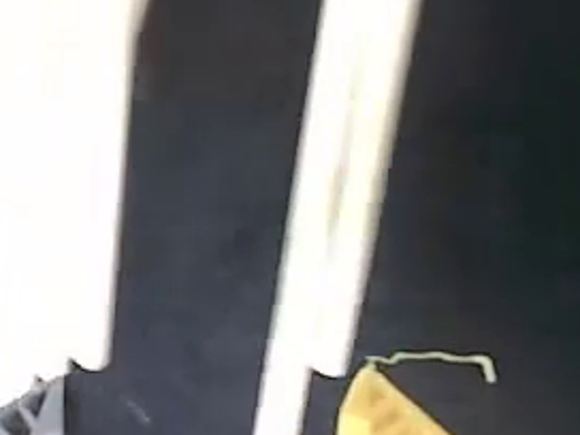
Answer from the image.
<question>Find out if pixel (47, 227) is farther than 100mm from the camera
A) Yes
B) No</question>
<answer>A</answer>
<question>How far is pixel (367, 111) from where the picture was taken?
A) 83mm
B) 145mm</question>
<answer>B</answer>
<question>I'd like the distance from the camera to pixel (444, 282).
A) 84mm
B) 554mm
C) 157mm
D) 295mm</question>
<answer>C</answer>
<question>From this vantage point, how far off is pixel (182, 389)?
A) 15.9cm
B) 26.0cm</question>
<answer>A</answer>
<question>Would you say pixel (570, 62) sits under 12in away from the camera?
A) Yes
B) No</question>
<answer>A</answer>
